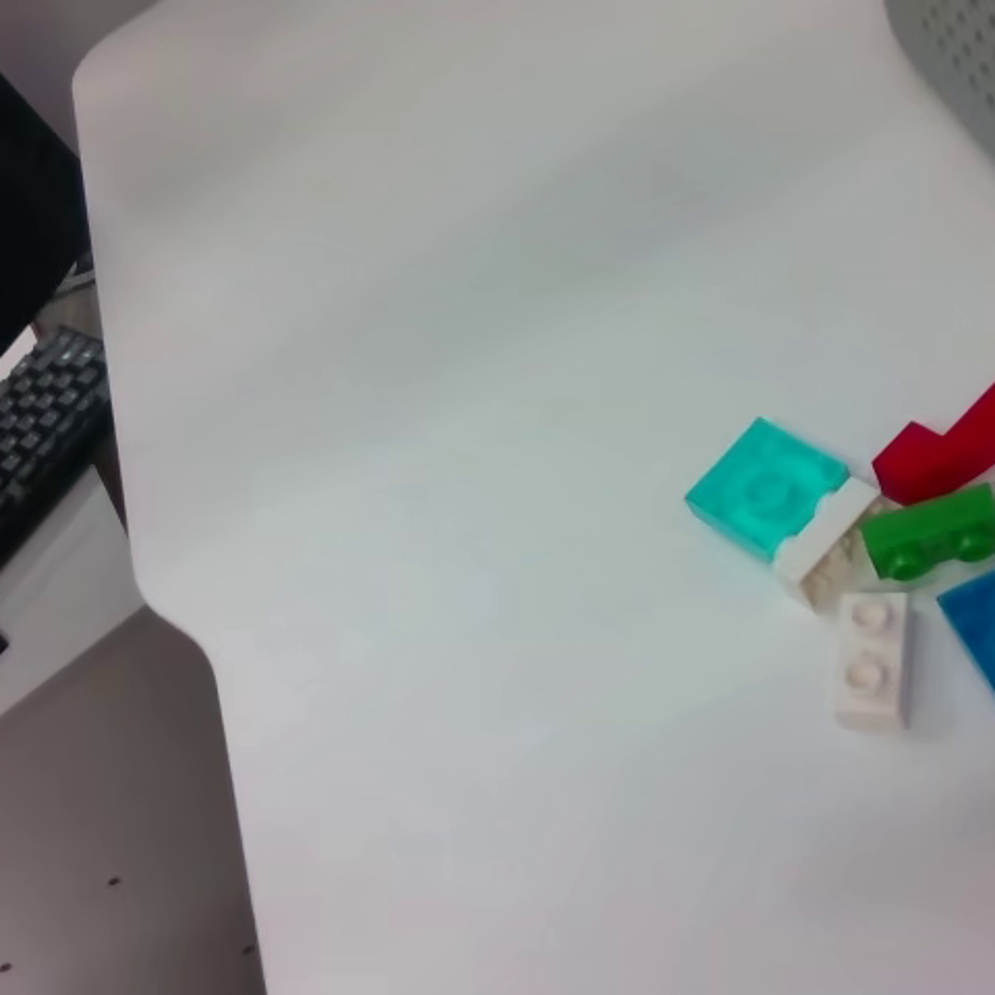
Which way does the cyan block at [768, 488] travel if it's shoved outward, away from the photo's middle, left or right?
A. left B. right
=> B
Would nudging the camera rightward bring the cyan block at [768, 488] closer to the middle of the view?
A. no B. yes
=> B
